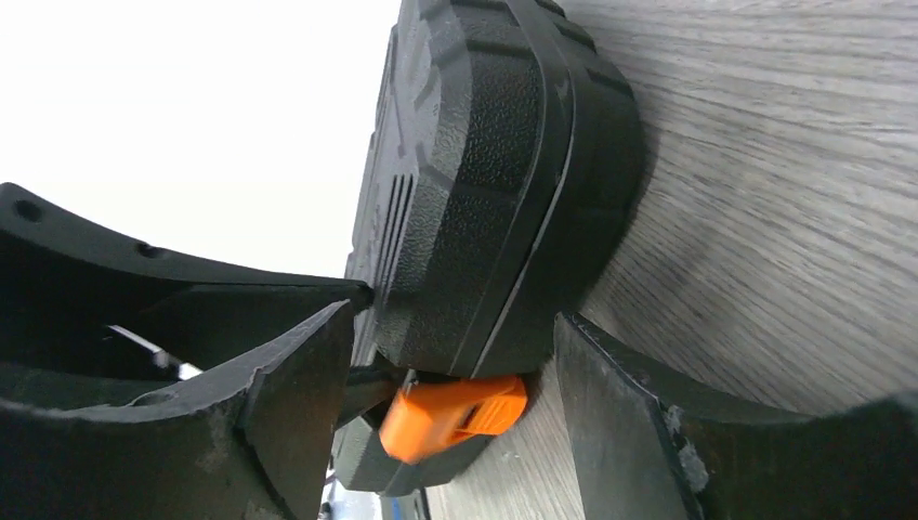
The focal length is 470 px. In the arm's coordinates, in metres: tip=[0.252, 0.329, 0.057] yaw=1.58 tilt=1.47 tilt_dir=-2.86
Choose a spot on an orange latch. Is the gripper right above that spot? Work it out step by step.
Orange latch: pixel (441, 412)
Where the gripper would land: (452, 314)
Gap right in the image ≈ -0.034 m
Gap up in the image ≈ -0.026 m
Image right, in the arm's axes = (cos(yaw), sin(yaw)) = (cos(1.58), sin(1.58)) = (-0.009, 1.000)
Image up, in the arm's axes = (-sin(yaw), cos(yaw)) = (-1.000, -0.009)
Move = gap right × image right + gap up × image up = -0.034 × (-0.009, 1.000) + (-0.026) × (-1.000, -0.009) = (0.026, -0.034) m
New position = tip + move = (0.252, 0.329) + (0.026, -0.034) = (0.278, 0.295) m
Length of the move = √(0.026² + (-0.034)²) = 0.043 m
Lined up (within 0.02 m)? 0.043 ≥ 0.02, so no
